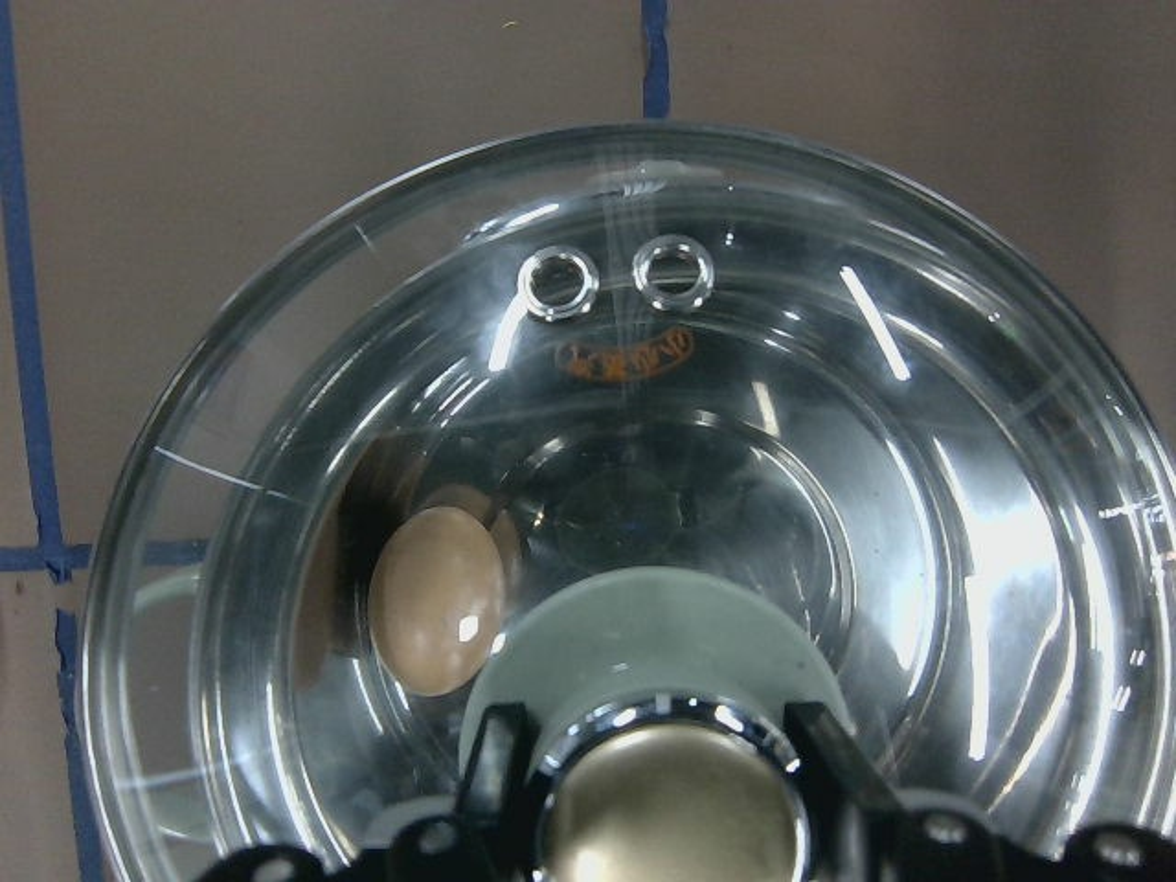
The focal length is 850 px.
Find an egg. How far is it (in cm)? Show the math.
Position in the image: (438, 579)
Edges: (436, 508), (436, 693)
Apparent span = 693 − 508 = 185 px
Real span ≈ 5.7 cm
Depth = focal length × real span ÷ apparent span = 850 × 5.7 ÷ 185 = 26.2 cm
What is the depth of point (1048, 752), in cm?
21.9
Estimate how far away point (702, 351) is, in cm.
25.7
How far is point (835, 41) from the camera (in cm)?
31.7
